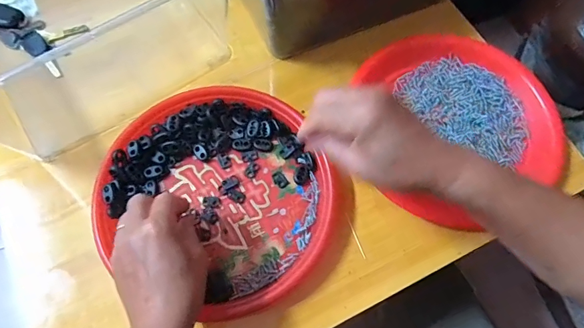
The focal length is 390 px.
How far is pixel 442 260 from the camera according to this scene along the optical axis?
1.312 feet

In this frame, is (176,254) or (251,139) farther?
(251,139)

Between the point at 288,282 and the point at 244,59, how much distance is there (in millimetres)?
279

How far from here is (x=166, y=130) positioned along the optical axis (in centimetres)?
42.5

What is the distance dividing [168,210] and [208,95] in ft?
0.546

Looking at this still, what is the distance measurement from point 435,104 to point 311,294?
10.12 inches

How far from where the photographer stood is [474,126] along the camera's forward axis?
0.445m

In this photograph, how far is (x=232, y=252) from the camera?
391 mm

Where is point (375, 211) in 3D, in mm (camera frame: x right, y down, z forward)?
(87, 50, 411)

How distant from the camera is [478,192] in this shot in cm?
29.2

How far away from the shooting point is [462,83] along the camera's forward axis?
1.534 feet

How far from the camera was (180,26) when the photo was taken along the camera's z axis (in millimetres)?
525

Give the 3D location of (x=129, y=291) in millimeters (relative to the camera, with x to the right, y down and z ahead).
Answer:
(-124, 97, 300)

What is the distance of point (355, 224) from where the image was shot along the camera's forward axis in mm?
407

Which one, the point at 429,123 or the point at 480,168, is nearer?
the point at 480,168

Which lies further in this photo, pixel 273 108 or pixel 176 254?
pixel 273 108

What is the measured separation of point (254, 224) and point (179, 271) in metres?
0.118

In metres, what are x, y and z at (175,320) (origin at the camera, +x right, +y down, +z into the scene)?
(-0.085, 0.114, 0.288)

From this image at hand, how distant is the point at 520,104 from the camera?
458 mm

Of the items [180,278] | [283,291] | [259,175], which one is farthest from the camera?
[259,175]

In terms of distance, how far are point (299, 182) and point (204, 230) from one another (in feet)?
0.360

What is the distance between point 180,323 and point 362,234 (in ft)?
0.649

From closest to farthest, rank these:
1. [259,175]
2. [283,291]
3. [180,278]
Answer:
1. [180,278]
2. [283,291]
3. [259,175]
